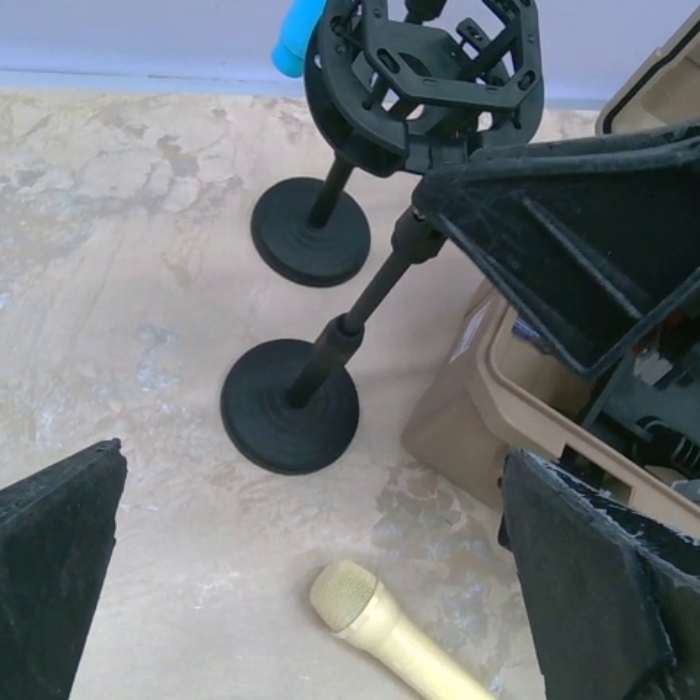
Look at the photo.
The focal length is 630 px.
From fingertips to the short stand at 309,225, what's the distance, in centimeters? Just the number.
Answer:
43
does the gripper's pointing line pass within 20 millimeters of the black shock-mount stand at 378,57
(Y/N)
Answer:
N
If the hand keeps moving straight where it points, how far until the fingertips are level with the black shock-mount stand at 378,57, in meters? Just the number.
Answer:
0.17
